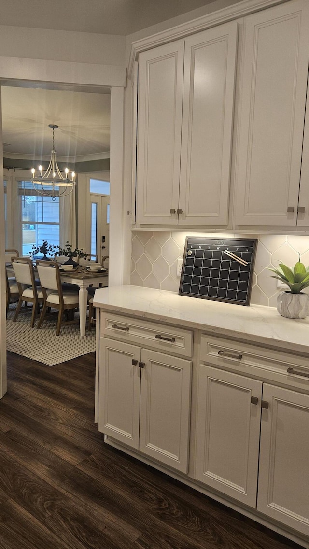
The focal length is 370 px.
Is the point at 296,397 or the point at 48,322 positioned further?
the point at 48,322

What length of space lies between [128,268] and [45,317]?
2.97 meters

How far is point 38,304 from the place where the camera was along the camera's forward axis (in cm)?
570

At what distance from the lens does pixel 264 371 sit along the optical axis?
5.38 feet

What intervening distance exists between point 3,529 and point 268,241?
2.00m

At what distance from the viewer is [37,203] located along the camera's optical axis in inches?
307

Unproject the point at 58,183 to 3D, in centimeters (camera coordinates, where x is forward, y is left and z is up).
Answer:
(596, 156, 148)

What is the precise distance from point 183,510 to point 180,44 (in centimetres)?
254

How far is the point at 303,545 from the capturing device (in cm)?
164

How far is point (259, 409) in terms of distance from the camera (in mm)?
1660

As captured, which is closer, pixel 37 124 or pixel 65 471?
pixel 65 471

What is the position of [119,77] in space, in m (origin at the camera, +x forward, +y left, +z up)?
(2.67, 0.26, 1.44)

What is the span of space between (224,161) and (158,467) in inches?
70.2

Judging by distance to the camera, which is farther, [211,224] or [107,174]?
[107,174]

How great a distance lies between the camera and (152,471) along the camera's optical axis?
214cm

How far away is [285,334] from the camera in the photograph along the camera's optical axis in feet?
5.30

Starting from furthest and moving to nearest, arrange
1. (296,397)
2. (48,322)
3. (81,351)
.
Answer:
(48,322)
(81,351)
(296,397)

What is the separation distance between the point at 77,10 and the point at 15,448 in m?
2.86

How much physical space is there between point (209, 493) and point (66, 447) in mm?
947

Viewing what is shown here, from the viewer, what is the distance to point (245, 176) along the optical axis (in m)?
1.94

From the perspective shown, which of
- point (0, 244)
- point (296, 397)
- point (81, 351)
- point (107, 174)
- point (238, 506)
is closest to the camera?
point (296, 397)

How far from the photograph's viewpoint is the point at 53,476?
6.84ft

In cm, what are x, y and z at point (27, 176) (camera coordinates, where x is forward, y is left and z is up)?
(749, 259, 199)
